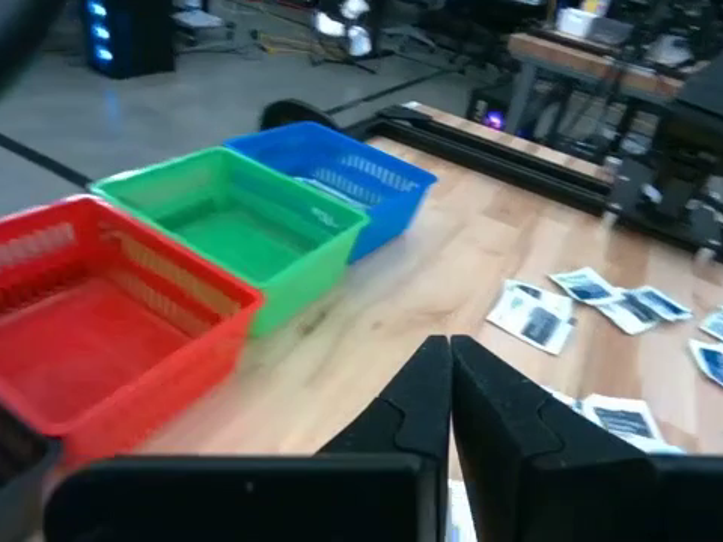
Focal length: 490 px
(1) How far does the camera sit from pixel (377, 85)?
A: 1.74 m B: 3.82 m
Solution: B
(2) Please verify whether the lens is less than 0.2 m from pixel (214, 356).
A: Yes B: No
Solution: B
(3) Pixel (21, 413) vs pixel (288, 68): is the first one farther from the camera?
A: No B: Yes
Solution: A
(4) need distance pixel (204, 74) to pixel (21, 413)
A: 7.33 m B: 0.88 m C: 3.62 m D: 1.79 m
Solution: C
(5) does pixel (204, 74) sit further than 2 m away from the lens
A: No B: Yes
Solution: B
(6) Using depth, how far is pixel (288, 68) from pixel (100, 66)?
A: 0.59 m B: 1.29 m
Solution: B
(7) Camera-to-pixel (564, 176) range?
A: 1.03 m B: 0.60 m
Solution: B
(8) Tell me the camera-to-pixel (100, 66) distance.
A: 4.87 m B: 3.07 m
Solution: B
